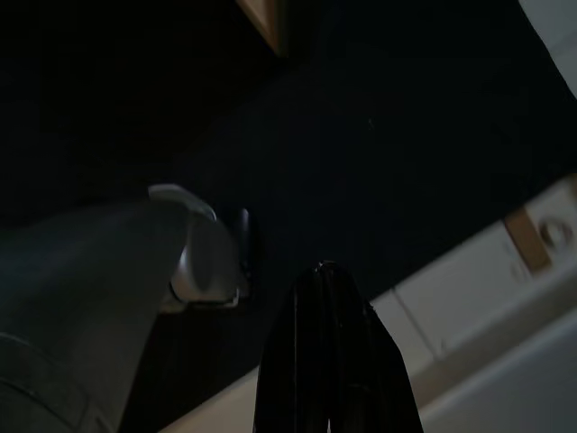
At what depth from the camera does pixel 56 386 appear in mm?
115

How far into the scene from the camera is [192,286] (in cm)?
28.8

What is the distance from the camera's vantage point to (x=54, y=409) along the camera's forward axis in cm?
11.3

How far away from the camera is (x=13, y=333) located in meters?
0.115
